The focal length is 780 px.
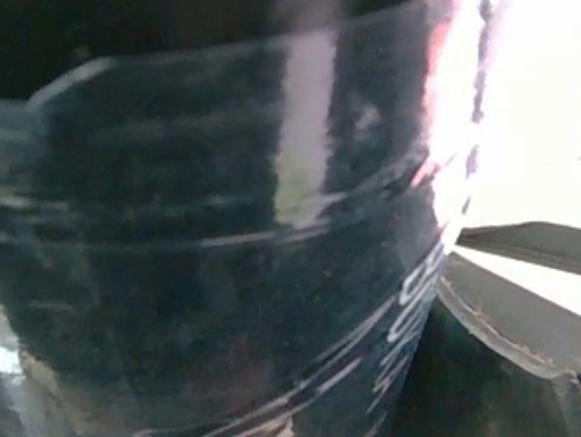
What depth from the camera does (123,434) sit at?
7.6cm

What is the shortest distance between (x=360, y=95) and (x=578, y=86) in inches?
18.21

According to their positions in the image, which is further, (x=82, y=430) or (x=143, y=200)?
(x=82, y=430)

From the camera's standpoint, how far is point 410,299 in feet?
0.27

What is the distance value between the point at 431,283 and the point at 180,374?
0.03 meters

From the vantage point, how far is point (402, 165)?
6.3 cm

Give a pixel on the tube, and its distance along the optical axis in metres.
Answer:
(155, 299), 0.061 metres

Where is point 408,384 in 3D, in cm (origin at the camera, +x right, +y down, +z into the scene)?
(1.6, 2.2, 11.1)

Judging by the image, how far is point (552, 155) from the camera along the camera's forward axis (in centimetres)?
46.2

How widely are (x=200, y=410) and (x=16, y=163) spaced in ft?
0.11

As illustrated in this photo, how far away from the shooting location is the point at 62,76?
0.150 ft

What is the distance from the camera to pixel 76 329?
63 millimetres

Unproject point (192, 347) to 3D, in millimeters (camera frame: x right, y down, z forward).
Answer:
(-8, 11, 66)

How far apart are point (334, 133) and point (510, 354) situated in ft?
0.12

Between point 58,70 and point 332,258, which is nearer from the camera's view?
point 58,70

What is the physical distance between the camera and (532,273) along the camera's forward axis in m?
0.43

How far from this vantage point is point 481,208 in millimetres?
442
